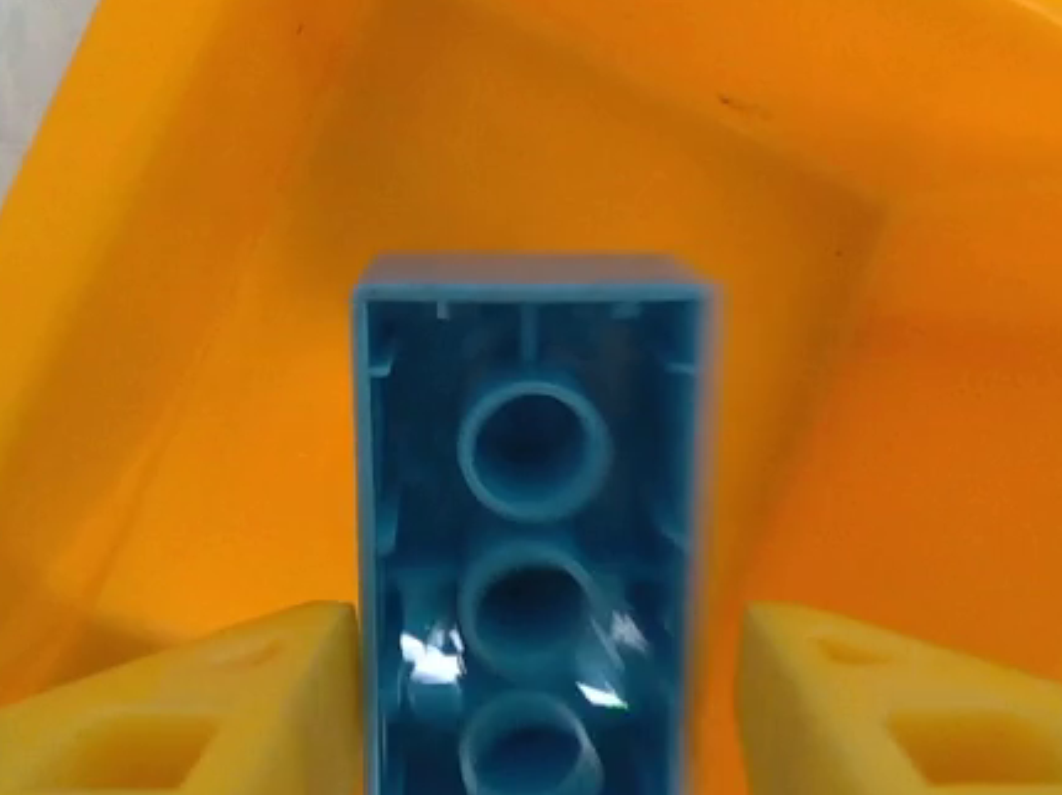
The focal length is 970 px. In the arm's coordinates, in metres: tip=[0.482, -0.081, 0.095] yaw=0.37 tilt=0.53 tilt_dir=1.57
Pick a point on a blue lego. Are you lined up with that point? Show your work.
Blue lego: at (532, 559)
Where the gripper would land: (549, 654)
Gap right in the picture ≈ -0.002 m
Gap up in the picture ≈ 0.009 m
Picture right, in the arm's axes = (cos(yaw), sin(yaw)) = (cos(0.37), sin(0.37)) = (0.932, 0.362)
Picture up, in the arm's axes = (-sin(yaw), cos(yaw)) = (-0.362, 0.932)
Move = gap right × picture right + gap up × picture up = -0.002 × (0.932, 0.362) + 0.009 × (-0.362, 0.932) = (-0.005, 0.008) m
Target = tip + move = (0.482, -0.081) + (-0.005, 0.008) = (0.477, -0.073) m
Distance to move = √((-0.005)² + 0.008²) = 0.009 m
Lined up (within 0.02 m)? 0.009 < 0.02, so yes
